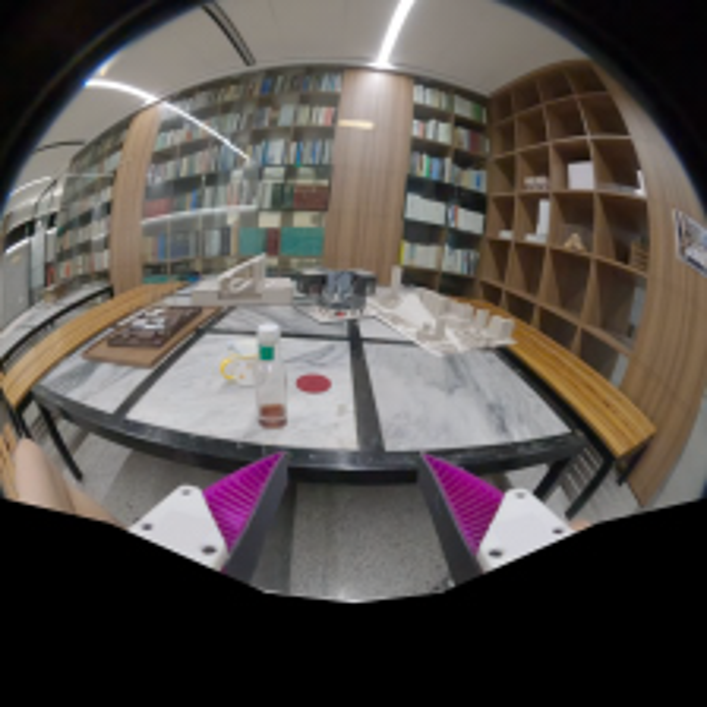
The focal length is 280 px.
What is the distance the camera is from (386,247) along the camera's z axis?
8.443 feet

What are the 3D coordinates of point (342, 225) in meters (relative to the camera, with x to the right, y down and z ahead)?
(-0.111, -1.231, 2.481)

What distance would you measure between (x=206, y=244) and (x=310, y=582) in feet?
9.897

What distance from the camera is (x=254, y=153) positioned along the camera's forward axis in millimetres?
2120

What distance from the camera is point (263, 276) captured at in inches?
52.06

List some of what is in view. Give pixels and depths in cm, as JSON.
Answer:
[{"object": "long marble-topped table", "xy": [411, 396], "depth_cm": 68.9}, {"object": "framed board", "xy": [149, 332], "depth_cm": 77.0}, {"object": "green cap", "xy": [266, 348], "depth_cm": 46.3}]

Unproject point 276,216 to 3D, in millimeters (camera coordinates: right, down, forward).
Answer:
(-784, -1376, 2466)

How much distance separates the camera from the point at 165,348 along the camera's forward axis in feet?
2.465

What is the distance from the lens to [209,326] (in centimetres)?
100.4

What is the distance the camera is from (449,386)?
74.5cm

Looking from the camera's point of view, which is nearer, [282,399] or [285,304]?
[282,399]

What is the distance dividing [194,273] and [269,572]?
2.988 m

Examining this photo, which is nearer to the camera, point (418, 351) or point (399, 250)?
point (418, 351)

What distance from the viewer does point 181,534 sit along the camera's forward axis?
62mm

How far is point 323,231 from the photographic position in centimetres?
256.2

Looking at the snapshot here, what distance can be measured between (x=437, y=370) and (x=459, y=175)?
2.584 metres

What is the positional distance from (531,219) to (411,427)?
2.559 m

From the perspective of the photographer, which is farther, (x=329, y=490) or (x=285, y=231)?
(x=285, y=231)
